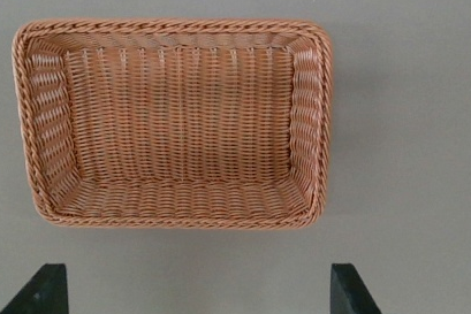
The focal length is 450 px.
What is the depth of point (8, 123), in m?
0.56
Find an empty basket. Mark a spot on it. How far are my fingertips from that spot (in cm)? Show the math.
Where the fingertips would meet: at (200, 273), depth ≈ 16.4 cm
Empty basket: at (167, 30), depth ≈ 46.7 cm
Forward = object depth − fingertip depth = 46.7 − 16.4 = 30.3 cm
Right of the fingertips ≈ -5.3 cm
Down from the fingertips ≈ -14.0 cm
Distance = √(forward² + right² + down²) = √(30.3² + (-5.3)² + (-14.0)²) = 33.8 cm
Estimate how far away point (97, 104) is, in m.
0.55
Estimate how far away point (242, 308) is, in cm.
62.1
